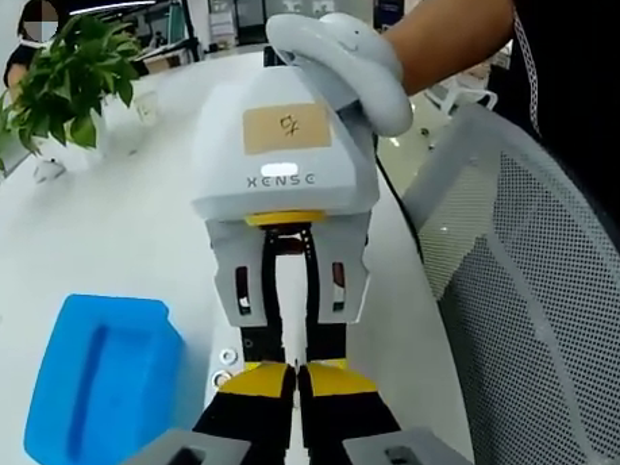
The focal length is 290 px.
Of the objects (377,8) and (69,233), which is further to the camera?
(377,8)

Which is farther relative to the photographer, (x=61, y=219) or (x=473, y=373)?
(x=61, y=219)

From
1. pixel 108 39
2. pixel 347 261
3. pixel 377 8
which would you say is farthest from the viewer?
pixel 377 8

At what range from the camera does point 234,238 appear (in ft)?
0.468

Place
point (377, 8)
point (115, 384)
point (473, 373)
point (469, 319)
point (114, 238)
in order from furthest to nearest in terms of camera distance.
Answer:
point (377, 8), point (114, 238), point (469, 319), point (473, 373), point (115, 384)

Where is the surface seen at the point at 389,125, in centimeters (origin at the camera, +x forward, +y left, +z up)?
(9.0, -2.7, 3.6)

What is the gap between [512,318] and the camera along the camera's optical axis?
21.1cm

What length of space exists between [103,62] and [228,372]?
0.558 metres

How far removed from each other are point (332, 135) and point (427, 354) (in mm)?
210

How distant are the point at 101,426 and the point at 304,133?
0.274 m

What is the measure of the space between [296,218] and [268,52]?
0.085 meters

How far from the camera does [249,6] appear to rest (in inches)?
170.03

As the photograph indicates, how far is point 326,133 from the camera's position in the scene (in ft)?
0.258

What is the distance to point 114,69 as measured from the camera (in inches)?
14.81

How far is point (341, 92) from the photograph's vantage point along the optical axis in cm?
8.6

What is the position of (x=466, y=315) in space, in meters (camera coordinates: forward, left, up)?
(0.281, -0.180, -0.093)

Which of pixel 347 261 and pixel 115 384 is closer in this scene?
pixel 347 261

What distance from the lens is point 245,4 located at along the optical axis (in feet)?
14.078

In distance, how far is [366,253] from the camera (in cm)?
29.8

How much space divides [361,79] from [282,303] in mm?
215

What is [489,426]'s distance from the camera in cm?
17.7

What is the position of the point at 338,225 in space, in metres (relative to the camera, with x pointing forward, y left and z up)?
(0.142, -0.014, 0.004)

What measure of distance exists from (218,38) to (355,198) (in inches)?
256.45
